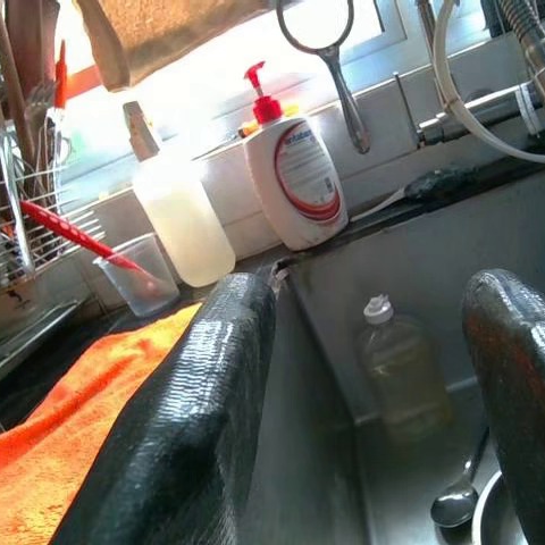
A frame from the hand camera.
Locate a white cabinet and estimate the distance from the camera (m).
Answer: The camera can't see the white cabinet from here.
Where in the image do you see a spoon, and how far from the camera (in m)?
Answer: [459, 495], 0.400 metres
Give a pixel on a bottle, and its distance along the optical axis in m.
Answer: [401, 370], 0.469 metres
